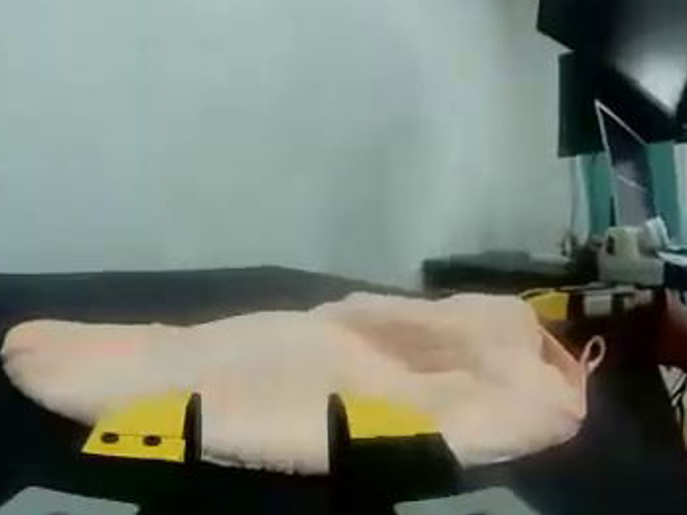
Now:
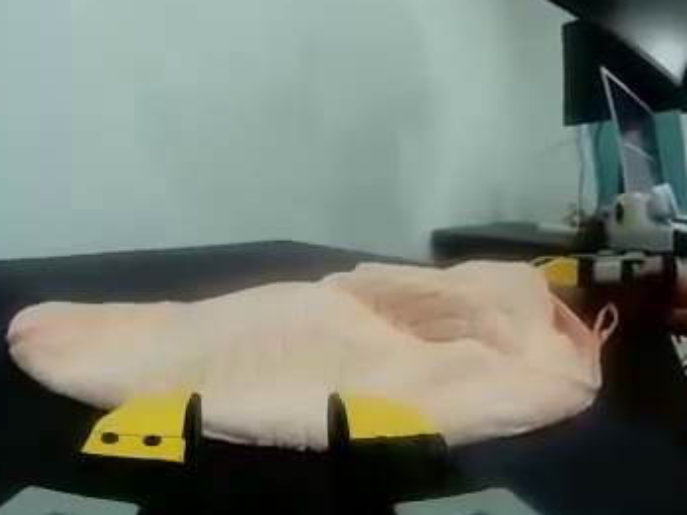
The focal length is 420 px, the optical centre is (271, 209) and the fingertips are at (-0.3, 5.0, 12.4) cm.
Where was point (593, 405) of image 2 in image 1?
[578, 435]
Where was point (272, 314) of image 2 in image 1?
[265, 341]
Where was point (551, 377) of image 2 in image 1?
[539, 407]
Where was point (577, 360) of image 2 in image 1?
[565, 389]
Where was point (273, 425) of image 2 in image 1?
[265, 446]
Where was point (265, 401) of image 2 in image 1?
[256, 427]
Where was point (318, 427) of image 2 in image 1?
[310, 446]
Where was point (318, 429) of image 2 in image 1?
[310, 448]
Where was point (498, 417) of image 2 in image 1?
[484, 446]
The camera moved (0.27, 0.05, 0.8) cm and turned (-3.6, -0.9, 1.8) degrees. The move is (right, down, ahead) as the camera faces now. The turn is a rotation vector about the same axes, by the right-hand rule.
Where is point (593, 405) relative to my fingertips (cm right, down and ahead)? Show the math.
Same point in image 1: (578, 435)
Lens distortion: too large to triangulate
Estimated depth: about 16.4 cm
Right of the camera: about 18.1 cm
Down from the camera: about 11.0 cm
Offset = (right, down, depth) - fingertips = (18.1, 11.0, 16.4) - (-0.3, 5.0, 12.4) = (18.4, 6.0, 4.0) cm
Between the fingers? no
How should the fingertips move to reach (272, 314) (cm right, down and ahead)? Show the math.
Same point in image 1: (265, 341)
Lens distortion: small
Corrected for the turn = (265, 341) rotated by (3.6, 0.9, -1.8) degrees = (275, 313)
Shift in x = 275 - 272 = 3 px, too small to triangulate
Estimated depth: about 24.3 cm
Right of the camera = (x - centre x) * depth / focal length = (272 - 271) * 24.3 / 420 = 0.1 cm
Down from the camera = (y - centre y) * depth / focal length = (314 - 209) * 24.3 / 420 = 6.1 cm
Offset = (right, down, depth) - fingertips = (0.1, 6.1, 24.3) - (-0.3, 5.0, 12.4) = (0.4, 1.1, 11.9) cm
Between the fingers? no
